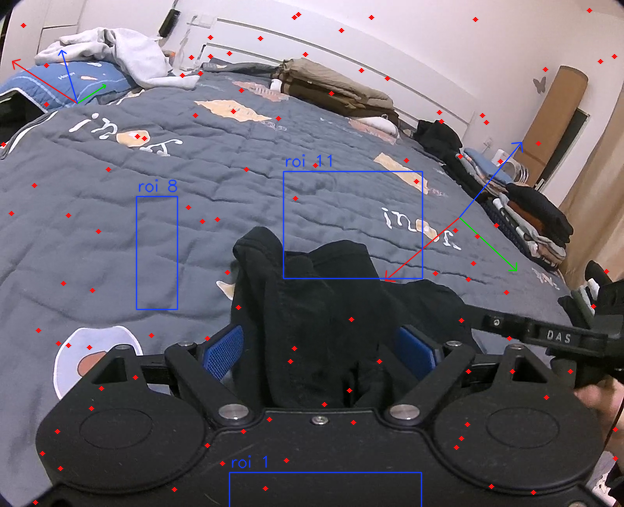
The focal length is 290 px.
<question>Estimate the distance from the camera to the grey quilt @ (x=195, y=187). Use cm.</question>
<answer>32.6 centimeters.</answer>
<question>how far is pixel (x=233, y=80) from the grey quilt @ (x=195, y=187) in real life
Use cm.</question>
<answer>103.2 centimeters.</answer>
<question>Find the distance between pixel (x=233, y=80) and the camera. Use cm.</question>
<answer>106.4 centimeters.</answer>
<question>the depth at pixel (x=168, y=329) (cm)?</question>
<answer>18.0 centimeters.</answer>
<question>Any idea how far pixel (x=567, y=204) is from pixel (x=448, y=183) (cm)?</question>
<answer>111.9 centimeters.</answer>
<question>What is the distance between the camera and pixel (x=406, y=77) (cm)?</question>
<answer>143.6 centimeters.</answer>
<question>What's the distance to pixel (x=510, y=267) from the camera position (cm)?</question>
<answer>60.7 centimeters.</answer>
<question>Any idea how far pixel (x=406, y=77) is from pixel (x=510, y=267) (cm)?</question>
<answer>136.8 centimeters.</answer>
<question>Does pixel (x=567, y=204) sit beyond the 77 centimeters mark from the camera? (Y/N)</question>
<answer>Y.</answer>
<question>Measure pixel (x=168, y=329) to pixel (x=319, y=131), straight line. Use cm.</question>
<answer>78.6 centimeters.</answer>
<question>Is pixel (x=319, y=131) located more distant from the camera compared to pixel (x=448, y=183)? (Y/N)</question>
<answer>N.</answer>
